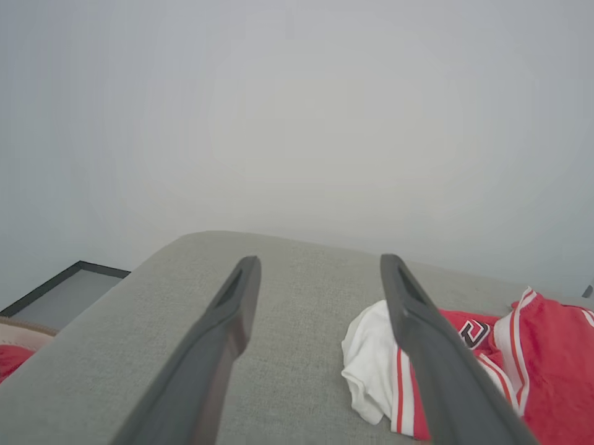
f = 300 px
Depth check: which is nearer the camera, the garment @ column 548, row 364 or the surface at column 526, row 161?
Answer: the garment @ column 548, row 364
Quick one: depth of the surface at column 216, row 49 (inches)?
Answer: 21.2 inches
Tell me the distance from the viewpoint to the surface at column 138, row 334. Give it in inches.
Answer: 12.3 inches
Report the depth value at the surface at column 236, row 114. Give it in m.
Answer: 0.600 metres
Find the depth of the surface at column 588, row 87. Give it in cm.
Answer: 47.3 centimetres
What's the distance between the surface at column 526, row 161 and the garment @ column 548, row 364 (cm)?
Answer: 47.5 centimetres
